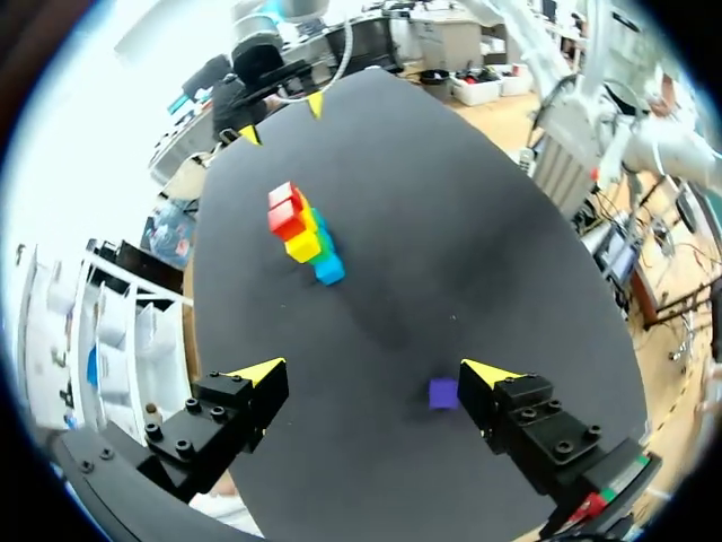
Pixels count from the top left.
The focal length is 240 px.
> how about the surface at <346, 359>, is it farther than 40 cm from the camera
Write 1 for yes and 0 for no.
0
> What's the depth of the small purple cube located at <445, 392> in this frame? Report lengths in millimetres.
Around 217 mm.
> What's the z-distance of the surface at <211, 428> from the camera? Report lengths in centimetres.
4.5 cm.
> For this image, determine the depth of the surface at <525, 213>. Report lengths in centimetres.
Looks like 28.6 cm.
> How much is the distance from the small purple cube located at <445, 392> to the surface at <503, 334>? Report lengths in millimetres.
My estimate is 99 mm.
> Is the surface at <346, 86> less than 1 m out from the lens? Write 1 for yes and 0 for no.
1
